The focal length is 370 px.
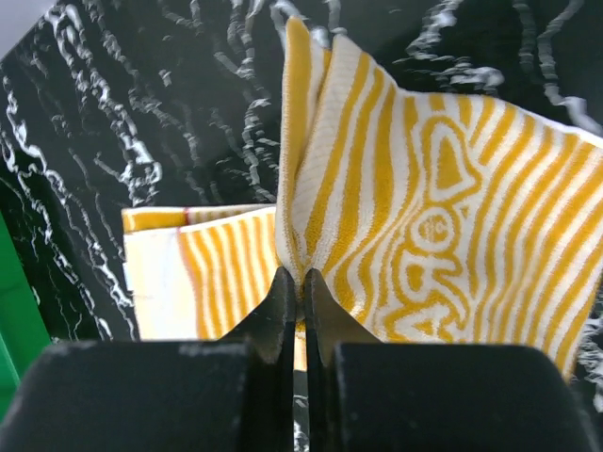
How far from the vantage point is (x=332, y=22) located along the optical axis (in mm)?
304

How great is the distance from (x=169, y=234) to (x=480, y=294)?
307 mm

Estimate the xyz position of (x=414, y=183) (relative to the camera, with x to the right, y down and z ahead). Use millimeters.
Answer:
(82, -35, 278)

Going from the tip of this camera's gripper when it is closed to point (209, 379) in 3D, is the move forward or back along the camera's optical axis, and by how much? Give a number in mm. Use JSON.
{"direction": "back", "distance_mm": 117}

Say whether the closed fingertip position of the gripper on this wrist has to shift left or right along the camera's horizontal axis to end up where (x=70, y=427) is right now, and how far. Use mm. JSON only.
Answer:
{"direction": "left", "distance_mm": 18}

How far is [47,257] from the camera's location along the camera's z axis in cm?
48.2

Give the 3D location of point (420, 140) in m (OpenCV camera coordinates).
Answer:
(0.088, -0.068, 0.279)

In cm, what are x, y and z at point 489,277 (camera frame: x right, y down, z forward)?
(14.5, 3.7, 28.9)

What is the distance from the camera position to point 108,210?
42.9 cm

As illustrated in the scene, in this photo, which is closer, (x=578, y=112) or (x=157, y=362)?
(x=157, y=362)

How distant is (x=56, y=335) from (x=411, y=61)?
56.5cm

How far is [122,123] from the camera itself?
0.395m

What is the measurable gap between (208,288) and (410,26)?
303 mm

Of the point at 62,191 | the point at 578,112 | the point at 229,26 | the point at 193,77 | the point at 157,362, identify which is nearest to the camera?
the point at 157,362

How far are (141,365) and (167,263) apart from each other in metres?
0.389

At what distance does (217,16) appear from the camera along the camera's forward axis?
334 millimetres

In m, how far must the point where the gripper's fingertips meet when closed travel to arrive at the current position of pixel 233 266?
0.243

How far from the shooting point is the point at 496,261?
0.942 feet

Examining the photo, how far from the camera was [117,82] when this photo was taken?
38.5 centimetres

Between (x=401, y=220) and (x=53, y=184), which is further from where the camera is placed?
(x=53, y=184)

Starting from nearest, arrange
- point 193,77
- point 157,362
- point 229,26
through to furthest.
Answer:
1. point 157,362
2. point 229,26
3. point 193,77

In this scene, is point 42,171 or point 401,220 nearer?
point 401,220

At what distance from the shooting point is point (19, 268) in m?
0.495

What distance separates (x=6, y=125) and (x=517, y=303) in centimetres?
59.2

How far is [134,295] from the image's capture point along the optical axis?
0.427m

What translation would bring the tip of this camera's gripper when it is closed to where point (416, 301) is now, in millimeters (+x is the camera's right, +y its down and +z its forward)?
(87, 36, 133)
